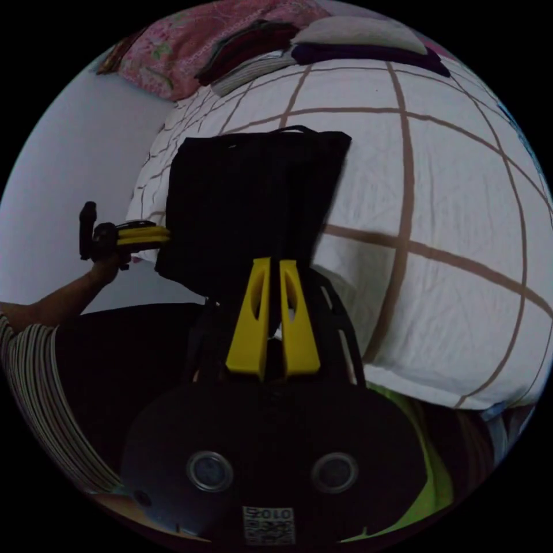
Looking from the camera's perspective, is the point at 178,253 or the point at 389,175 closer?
the point at 389,175

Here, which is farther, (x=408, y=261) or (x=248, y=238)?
(x=248, y=238)

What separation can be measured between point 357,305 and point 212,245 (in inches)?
11.09

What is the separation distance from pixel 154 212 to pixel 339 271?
0.833m

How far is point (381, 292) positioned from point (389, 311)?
0.026 meters

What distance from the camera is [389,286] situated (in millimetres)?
177

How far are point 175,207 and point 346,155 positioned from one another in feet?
1.412

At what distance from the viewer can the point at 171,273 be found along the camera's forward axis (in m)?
0.386

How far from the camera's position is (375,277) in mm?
187

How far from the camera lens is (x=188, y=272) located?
351 mm

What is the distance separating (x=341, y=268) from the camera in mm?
213

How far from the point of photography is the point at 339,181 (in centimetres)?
21.5

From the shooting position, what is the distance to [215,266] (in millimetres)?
309

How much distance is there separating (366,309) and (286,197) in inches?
7.72

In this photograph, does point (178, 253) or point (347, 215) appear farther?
point (178, 253)

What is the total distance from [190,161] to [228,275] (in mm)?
345

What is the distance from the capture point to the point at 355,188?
0.662 feet

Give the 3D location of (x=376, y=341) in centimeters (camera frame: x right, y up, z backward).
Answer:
(14.0, -8.2, -18.7)

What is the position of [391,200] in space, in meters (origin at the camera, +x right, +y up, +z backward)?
(0.163, 0.113, -0.174)

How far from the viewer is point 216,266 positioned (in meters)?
0.307

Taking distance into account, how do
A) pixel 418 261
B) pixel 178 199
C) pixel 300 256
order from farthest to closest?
pixel 178 199 > pixel 300 256 > pixel 418 261

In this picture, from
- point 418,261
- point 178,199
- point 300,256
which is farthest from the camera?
point 178,199

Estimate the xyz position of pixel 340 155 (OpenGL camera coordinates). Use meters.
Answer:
(0.107, 0.205, -0.203)
